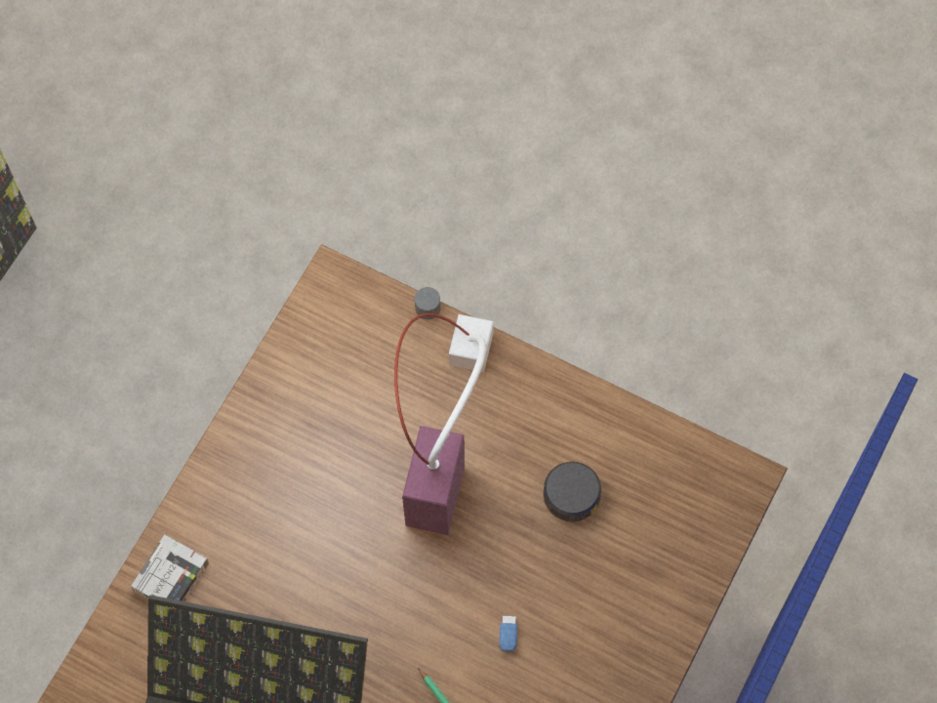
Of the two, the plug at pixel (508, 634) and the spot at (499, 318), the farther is the spot at (499, 318).
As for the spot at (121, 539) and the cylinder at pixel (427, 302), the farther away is the spot at (121, 539).
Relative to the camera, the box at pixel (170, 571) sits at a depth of 286 cm.
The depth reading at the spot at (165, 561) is 286 cm.
